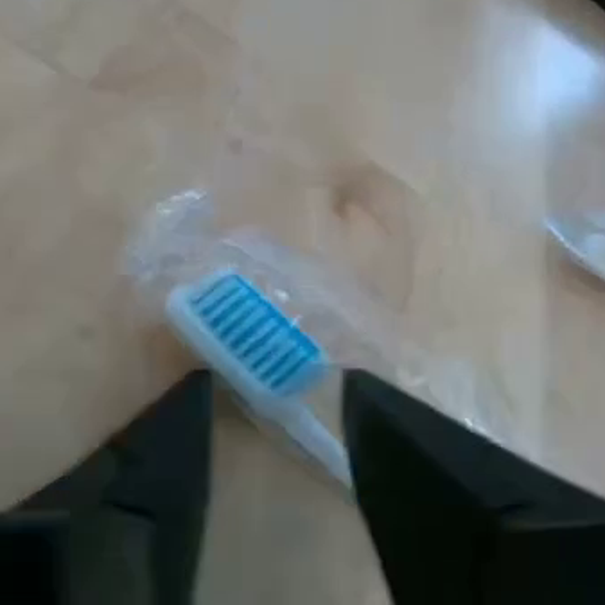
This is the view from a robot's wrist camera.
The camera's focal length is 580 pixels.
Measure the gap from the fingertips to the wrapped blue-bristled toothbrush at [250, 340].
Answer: 1.0 cm
